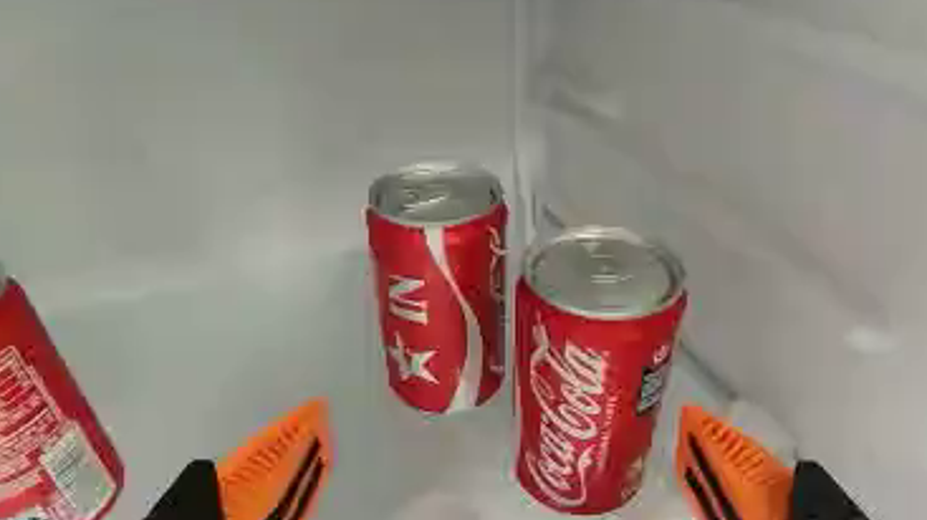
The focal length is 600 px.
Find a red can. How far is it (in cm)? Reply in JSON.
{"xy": [438, 215], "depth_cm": 23.2}
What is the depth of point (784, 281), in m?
0.25
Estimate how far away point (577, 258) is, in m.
0.21
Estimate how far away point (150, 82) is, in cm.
32.4
